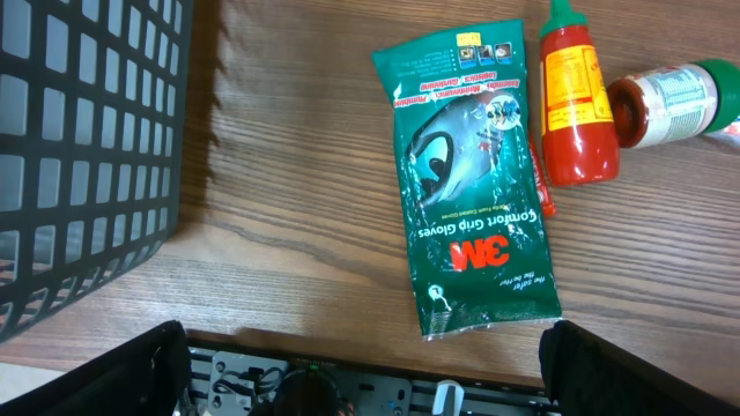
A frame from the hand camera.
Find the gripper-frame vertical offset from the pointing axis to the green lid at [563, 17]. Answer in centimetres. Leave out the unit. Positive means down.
-7.9
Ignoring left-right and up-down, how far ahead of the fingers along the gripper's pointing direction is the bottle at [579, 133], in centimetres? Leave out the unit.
24.7
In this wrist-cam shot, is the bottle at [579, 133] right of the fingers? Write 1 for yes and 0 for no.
1
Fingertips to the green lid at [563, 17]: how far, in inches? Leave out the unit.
14.2
